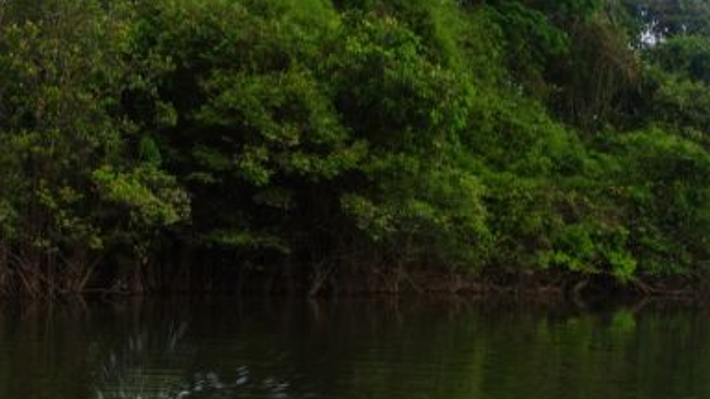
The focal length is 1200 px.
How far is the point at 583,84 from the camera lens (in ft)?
134

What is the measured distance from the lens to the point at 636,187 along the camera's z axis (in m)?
34.9

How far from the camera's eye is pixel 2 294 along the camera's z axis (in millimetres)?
23496

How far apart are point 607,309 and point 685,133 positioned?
14.2 m

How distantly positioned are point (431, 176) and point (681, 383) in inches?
599

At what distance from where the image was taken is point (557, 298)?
106ft

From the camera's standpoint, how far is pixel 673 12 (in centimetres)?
4953

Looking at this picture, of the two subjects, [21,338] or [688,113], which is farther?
[688,113]

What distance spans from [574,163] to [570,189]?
6.45 ft

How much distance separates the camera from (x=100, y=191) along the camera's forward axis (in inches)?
898

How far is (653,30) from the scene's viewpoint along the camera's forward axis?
49.3 m

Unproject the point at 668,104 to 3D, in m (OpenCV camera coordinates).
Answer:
(10.72, -3.26, 40.50)

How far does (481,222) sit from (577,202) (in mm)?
5865

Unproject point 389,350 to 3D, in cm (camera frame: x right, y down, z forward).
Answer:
(43, 187, 1494)

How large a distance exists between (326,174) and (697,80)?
22.8m

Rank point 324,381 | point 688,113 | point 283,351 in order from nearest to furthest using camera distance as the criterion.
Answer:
point 324,381 < point 283,351 < point 688,113

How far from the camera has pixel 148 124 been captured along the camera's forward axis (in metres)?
26.1

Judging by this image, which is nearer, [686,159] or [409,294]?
[409,294]

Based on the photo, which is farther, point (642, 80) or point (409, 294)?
point (642, 80)

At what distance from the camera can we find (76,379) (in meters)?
11.2

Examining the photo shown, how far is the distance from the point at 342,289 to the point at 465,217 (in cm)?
329

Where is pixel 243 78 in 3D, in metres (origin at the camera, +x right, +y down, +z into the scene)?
(-2.33, -2.54, 25.55)

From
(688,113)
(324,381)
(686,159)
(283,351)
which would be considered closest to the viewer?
(324,381)
